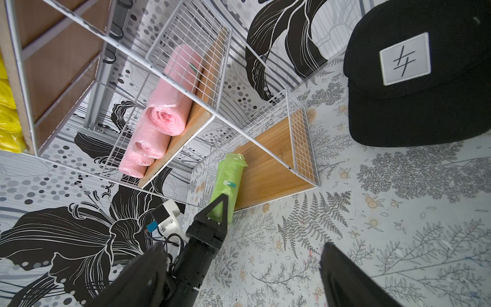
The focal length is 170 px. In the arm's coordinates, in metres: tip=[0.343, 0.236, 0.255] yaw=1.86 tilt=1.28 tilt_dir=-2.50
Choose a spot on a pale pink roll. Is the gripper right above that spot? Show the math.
Pale pink roll: pixel (149, 142)
Spot straight below the gripper: (384, 277)
Offset right in the image ≈ -0.151 m
Offset up in the image ≈ 0.144 m
Image right, in the arm's axes = (cos(yaw), sin(yaw)) = (cos(1.86), sin(1.86)) = (-0.285, 0.958)
Image up, in the arm's axes = (-sin(yaw), cos(yaw)) = (-0.958, -0.285)
Move = offset right * image right + offset up * image up = -0.151 * (-0.285, 0.958) + 0.144 * (-0.958, -0.285) = (-0.095, -0.186) m
Target = tip + move = (0.343, 0.236) + (-0.095, -0.186) = (0.248, 0.050) m
Length of the move = sqrt((-0.095)^2 + (-0.186)^2) = 0.209 m
Lined up (within 0.02 m)? 0.209 >= 0.02, so no
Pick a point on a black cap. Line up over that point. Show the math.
Black cap: pixel (418, 55)
Spot straight below the gripper: (384, 277)
Offset right in the image ≈ 0.152 m
Offset up in the image ≈ 0.221 m
Image right, in the arm's axes = (cos(yaw), sin(yaw)) = (cos(1.86), sin(1.86)) = (-0.285, 0.958)
Image up, in the arm's axes = (-sin(yaw), cos(yaw)) = (-0.958, -0.285)
Move = offset right * image right + offset up * image up = 0.152 * (-0.285, 0.958) + 0.221 * (-0.958, -0.285) = (-0.255, 0.083) m
Target = tip + move = (0.343, 0.236) + (-0.255, 0.083) = (0.088, 0.319) m
Length of the move = sqrt((-0.255)^2 + 0.083^2) = 0.268 m
Lined up before the move (within 0.02 m)? 0.268 >= 0.02, so no
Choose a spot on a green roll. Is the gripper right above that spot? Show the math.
Green roll: pixel (231, 165)
Spot straight below the gripper: (384, 277)
Offset right in the image ≈ -0.241 m
Offset up in the image ≈ 0.247 m
Image right, in the arm's axes = (cos(yaw), sin(yaw)) = (cos(1.86), sin(1.86)) = (-0.285, 0.958)
Image up, in the arm's axes = (-sin(yaw), cos(yaw)) = (-0.958, -0.285)
Move = offset right * image right + offset up * image up = -0.241 * (-0.285, 0.958) + 0.247 * (-0.958, -0.285) = (-0.168, -0.301) m
Target = tip + move = (0.343, 0.236) + (-0.168, -0.301) = (0.175, -0.065) m
Length of the move = sqrt((-0.168)^2 + (-0.301)^2) = 0.345 m
Lined up (within 0.02 m)? 0.345 >= 0.02, so no
